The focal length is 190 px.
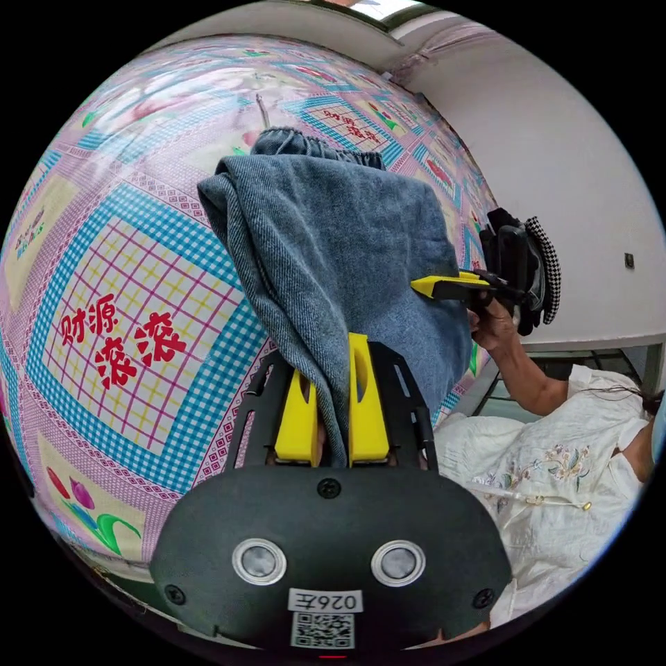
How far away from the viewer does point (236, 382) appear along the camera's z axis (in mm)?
150

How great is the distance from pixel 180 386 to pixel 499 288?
35.1cm

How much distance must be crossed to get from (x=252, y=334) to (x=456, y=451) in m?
0.383

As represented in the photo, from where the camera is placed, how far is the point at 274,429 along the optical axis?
6.8 cm

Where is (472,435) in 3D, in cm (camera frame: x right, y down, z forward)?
(27.3, 19.2, 30.3)

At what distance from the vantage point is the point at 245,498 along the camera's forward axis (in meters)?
0.041

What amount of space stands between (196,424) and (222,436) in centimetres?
2.5

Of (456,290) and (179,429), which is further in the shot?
(456,290)

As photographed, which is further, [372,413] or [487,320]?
[487,320]

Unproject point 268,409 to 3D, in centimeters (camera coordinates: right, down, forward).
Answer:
(-2.8, 2.9, 7.5)

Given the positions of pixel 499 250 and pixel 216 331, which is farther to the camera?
pixel 499 250

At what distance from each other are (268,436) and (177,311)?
13.4 cm

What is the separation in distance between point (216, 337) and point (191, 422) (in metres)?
0.076

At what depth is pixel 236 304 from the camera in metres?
0.153

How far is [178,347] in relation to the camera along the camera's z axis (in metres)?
0.126

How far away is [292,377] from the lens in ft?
0.303

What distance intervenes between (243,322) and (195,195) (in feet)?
0.466

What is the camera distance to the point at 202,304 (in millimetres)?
138

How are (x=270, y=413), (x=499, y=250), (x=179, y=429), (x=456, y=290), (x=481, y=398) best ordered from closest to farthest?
(x=270, y=413) → (x=179, y=429) → (x=456, y=290) → (x=499, y=250) → (x=481, y=398)

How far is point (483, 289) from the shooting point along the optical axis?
0.184 m

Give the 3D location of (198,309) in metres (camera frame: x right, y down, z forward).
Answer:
(-0.114, -0.024, 0.136)

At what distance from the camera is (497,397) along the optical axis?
222.6 cm

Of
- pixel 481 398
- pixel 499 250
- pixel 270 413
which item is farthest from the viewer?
pixel 481 398
